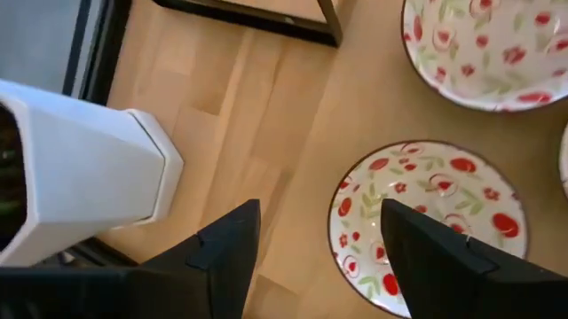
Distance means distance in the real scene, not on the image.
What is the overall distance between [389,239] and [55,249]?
0.825ft

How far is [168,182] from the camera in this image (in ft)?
0.95

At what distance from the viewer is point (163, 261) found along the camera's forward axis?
0.06 metres

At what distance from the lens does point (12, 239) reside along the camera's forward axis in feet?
0.65

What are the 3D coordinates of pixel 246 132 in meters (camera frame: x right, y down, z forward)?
(-0.040, -0.030, 0.285)

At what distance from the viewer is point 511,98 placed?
0.614ft

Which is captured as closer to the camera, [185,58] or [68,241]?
[68,241]

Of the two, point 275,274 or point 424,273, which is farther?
point 275,274

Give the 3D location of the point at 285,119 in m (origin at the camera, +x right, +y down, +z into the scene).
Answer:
(-0.001, -0.041, 0.273)

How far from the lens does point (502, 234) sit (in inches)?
7.24

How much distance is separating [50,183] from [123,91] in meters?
0.17

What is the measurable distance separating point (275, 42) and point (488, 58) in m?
0.17

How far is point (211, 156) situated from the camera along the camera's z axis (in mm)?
296

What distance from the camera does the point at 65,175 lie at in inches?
7.72

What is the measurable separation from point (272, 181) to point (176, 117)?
127 millimetres

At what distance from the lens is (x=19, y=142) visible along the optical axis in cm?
18.4
